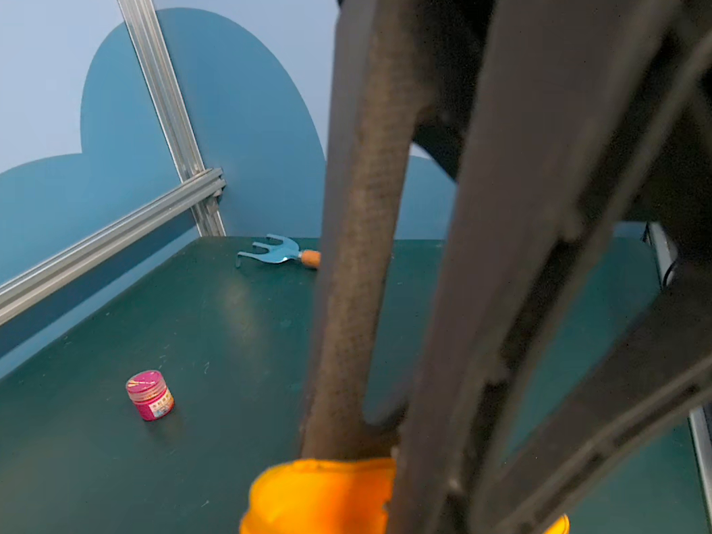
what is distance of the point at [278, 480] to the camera 7.0 centimeters
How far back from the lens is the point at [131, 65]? 71.0 centimeters
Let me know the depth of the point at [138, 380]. 41.7 centimeters
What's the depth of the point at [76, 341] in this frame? 55.4 centimeters
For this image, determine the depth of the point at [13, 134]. 57.1 centimeters
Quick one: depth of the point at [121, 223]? 65.4 centimeters
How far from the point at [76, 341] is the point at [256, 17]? 45.7 centimeters
